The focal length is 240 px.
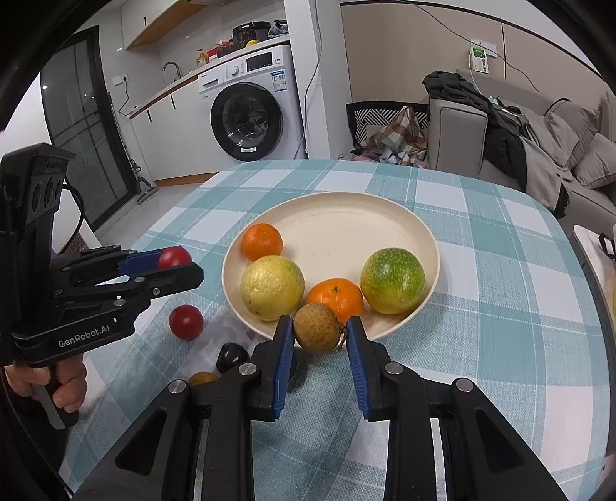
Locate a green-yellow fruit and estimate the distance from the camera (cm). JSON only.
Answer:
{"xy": [393, 280], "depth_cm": 14.6}

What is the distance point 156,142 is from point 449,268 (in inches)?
90.20

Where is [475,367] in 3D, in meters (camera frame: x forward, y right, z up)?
(0.136, 0.116, -0.074)

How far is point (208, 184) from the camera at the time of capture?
441mm

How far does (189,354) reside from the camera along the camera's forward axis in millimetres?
174

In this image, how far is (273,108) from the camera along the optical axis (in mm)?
946

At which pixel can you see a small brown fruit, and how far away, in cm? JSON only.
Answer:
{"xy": [317, 328], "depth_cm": 10.6}

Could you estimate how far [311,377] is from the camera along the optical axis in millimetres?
154

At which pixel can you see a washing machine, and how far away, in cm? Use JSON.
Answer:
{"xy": [250, 104], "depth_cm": 115.9}

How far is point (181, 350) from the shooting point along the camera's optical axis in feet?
0.582

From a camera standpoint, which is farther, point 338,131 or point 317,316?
point 338,131

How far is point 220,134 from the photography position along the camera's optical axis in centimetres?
113.3

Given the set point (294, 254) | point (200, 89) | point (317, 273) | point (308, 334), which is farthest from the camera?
point (200, 89)

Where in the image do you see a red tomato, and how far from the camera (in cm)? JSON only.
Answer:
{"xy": [174, 257], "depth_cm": 15.2}

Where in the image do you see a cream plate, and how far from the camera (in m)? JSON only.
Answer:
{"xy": [347, 220], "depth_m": 0.264}

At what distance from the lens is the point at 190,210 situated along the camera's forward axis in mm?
366

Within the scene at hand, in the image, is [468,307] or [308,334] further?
[468,307]

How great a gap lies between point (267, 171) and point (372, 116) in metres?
1.248

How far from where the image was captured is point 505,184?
2.140 ft

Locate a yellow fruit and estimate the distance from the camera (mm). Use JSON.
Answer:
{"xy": [272, 287], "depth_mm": 156}

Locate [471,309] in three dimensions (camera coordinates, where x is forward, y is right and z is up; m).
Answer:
(0.171, 0.131, -0.036)

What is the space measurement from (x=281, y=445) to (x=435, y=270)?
0.171 meters

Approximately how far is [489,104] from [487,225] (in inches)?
28.89
